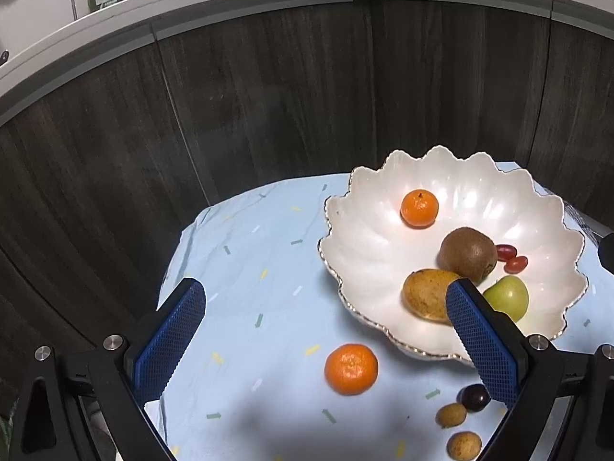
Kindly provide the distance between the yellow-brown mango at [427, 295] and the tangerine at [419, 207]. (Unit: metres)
Around 0.122 metres.
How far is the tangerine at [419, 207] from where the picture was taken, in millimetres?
Its depth is about 332 millimetres.
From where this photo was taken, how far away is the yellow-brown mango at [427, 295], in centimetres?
The depth is 23.7 centimetres.
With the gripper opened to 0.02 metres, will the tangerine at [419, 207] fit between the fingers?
no
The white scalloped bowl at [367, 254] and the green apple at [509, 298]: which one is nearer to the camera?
That would be the green apple.
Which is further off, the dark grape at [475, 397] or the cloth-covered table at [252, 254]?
That would be the cloth-covered table.
